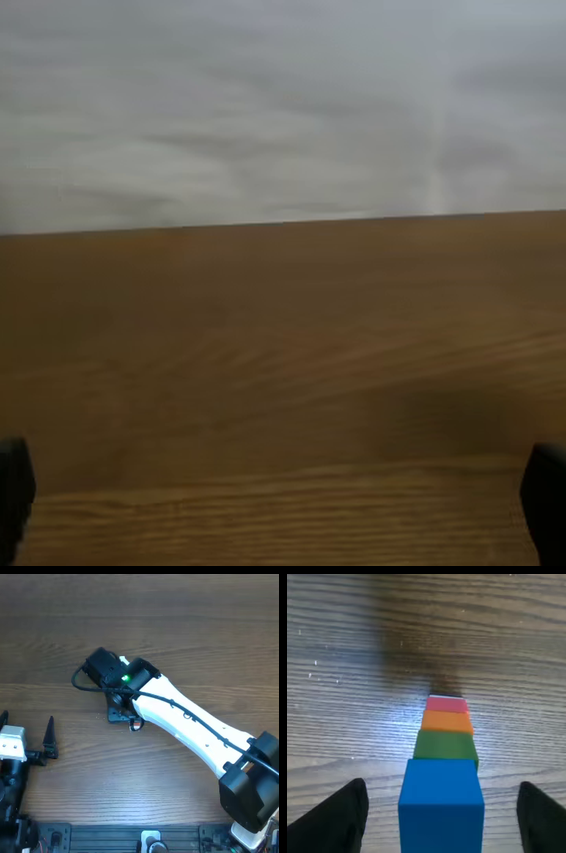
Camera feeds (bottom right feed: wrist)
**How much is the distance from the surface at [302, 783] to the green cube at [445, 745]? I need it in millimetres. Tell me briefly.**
The distance is about 170 mm.

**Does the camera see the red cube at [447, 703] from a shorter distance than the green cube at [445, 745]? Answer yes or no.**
no

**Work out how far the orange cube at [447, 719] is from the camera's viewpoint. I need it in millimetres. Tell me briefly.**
131 mm.

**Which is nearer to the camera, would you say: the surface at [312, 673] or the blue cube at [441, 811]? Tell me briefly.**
The blue cube at [441, 811], it seems.

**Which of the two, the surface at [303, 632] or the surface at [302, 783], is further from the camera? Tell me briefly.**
That's the surface at [302, 783].

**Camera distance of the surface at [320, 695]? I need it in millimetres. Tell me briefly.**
The depth is 199 mm.

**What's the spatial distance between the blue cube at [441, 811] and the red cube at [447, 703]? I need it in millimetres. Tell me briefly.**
Around 90 mm.

